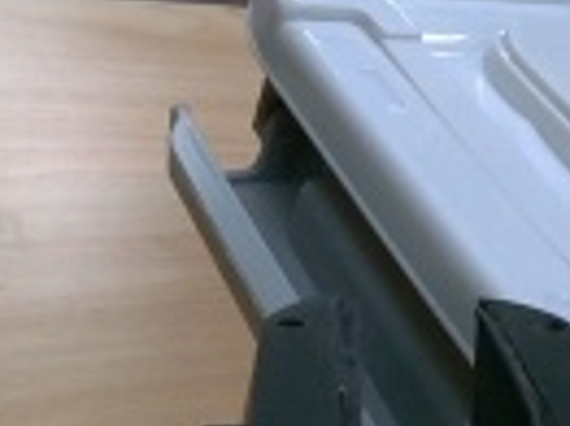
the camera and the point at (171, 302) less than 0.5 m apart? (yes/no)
yes
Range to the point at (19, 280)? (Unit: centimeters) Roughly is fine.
28
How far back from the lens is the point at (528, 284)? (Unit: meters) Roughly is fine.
0.11
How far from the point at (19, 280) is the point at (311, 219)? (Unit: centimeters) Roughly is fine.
15
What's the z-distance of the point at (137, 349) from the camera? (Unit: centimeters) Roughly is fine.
27
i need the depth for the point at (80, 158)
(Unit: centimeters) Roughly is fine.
34
